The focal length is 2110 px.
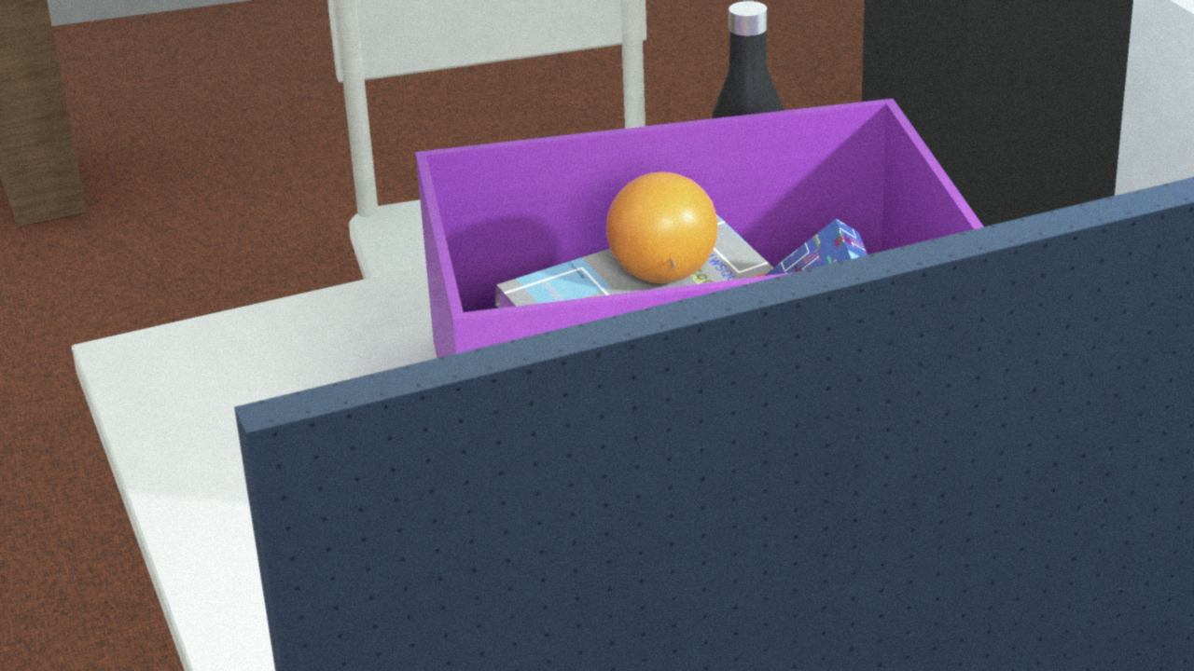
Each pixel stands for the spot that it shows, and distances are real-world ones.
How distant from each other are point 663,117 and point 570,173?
8.358 ft

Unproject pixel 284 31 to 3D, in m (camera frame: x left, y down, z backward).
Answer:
(0.687, -0.668, -4.633)

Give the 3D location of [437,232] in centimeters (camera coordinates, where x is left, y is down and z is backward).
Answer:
(11.4, -7.4, -151.1)

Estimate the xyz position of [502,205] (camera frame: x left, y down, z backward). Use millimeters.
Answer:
(74, -102, -1654)

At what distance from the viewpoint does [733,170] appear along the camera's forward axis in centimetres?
167.3

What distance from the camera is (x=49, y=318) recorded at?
3.593 m

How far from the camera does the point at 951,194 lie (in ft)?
5.018

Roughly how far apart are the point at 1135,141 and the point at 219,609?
105.9cm

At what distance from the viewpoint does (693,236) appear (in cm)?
153.6

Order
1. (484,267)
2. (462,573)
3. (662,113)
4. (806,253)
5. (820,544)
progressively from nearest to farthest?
(462,573)
(820,544)
(806,253)
(484,267)
(662,113)

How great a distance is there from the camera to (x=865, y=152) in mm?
1685

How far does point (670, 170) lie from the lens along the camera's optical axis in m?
1.663

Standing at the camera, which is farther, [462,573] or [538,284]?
[538,284]

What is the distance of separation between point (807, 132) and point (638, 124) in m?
1.247

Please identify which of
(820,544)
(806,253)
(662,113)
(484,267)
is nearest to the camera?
(820,544)

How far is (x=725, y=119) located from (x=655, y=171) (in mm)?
68

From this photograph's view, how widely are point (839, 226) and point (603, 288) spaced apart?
182 mm

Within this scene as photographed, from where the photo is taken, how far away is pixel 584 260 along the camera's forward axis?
1599mm

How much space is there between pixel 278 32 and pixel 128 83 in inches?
14.79

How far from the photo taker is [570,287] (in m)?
1.572

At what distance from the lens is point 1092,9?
3.426 m

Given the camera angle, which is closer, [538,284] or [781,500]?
[781,500]
